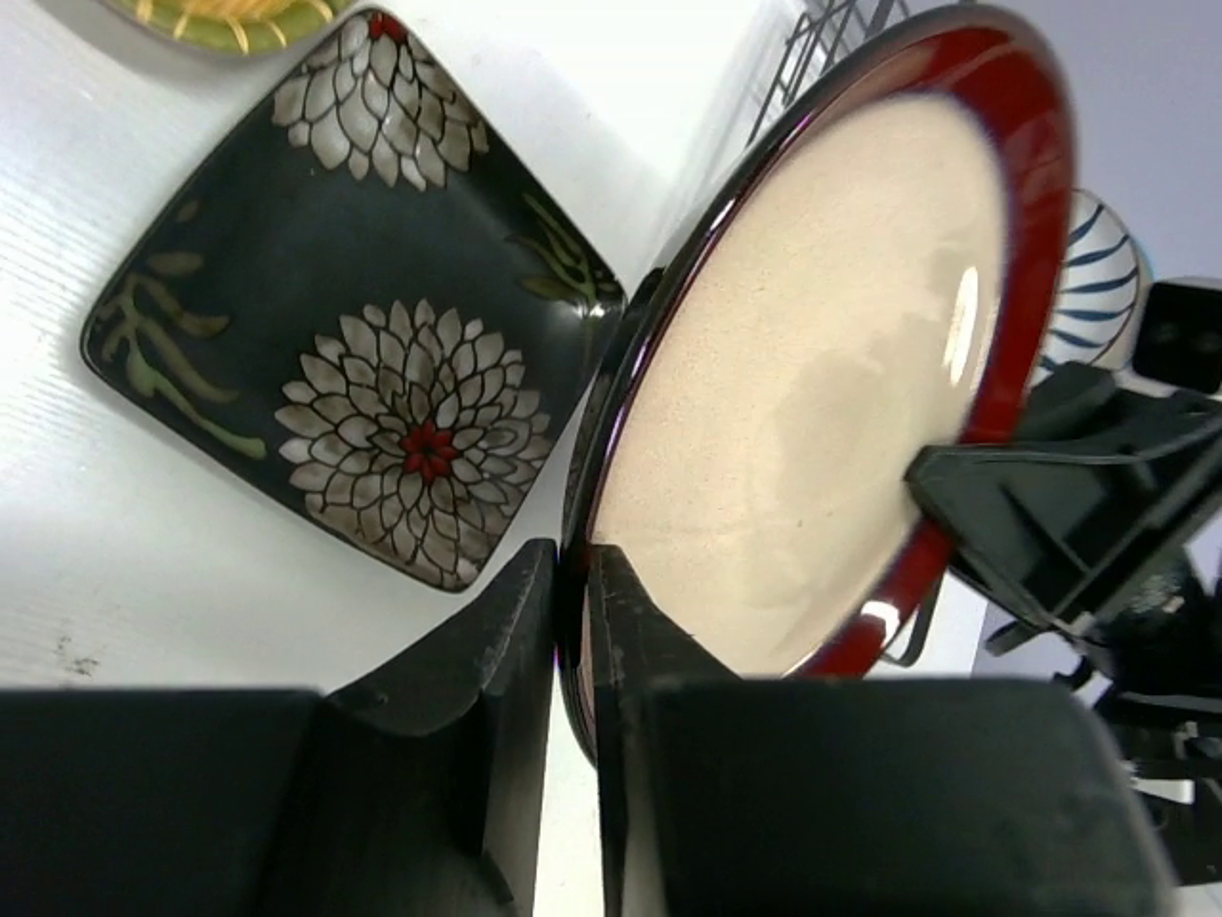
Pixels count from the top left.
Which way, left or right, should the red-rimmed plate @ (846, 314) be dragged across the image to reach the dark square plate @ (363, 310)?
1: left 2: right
1
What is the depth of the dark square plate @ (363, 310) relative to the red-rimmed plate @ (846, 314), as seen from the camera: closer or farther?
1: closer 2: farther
2
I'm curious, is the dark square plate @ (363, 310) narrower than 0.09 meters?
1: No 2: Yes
1
